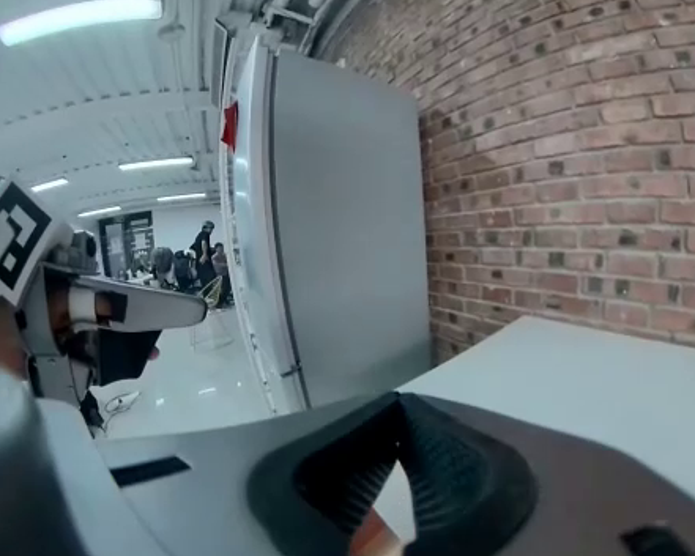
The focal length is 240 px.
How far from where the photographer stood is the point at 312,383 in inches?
24.86

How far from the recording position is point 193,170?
14.311 ft

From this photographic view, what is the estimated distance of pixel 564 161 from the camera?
385 mm

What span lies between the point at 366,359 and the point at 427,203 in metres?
0.606

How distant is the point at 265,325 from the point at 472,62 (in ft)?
3.368

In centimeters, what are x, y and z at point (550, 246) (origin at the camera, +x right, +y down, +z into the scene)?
(51.5, -8.4, 46.1)

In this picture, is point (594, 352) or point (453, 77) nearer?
point (594, 352)

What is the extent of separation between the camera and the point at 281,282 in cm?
57.2

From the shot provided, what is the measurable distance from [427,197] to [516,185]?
1.149 ft

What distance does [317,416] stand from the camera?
0.268 feet

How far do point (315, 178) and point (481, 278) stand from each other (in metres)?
0.577

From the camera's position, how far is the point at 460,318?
2.554 feet

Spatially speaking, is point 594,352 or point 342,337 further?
point 342,337

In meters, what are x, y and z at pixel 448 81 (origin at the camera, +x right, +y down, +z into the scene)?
(0.320, -0.704, 0.635)

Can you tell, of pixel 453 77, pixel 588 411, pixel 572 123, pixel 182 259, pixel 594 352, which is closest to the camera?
pixel 588 411

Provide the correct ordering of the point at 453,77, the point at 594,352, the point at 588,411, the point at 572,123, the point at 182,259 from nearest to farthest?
the point at 588,411 → the point at 594,352 → the point at 572,123 → the point at 453,77 → the point at 182,259

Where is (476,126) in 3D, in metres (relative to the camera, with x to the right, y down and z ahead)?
(0.382, -0.482, 0.586)

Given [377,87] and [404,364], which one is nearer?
[377,87]

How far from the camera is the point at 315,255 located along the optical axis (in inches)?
23.88

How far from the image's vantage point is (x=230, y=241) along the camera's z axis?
99.2cm

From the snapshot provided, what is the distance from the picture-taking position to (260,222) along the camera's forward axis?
1.742ft

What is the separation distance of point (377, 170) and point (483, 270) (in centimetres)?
45.6

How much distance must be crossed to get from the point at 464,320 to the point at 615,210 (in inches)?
22.91
